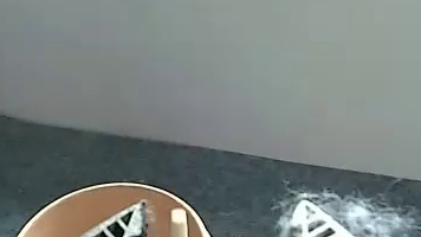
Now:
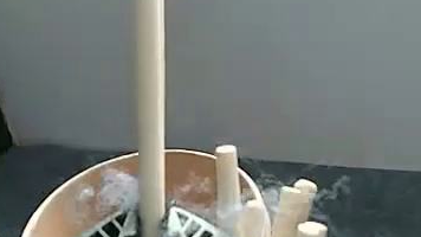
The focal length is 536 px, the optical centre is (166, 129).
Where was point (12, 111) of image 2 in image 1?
out of view
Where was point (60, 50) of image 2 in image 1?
[18, 26]
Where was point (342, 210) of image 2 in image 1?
[275, 200]
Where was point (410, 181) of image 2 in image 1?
[337, 176]
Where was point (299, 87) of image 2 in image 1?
[246, 84]
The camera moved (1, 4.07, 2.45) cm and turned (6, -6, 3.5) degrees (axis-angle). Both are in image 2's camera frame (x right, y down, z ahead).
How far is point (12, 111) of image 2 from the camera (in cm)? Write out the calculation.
Same point in image 1: out of view, so can't triangulate
Depth by eye ≈ 59.5 cm
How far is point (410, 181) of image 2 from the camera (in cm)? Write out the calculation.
Same point in image 1: (337, 176)
Lens distortion: small
Without the rotation = (337, 176) rotated by (-6, 6, -3.5) degrees = (409, 223)
Parallax in y = 223 − 181 = 42 px
Pixels from centre = 223 − 129 = 94 px
Depth = (focal length × move down − pixels from centre × move ahead) ÷ parallax = (536 × 4.07 − 94 × 2.45) ÷ 42 = (2181.52 − 230.3) ÷ 42 = 1951.22 ÷ 42 = 46.5 cm
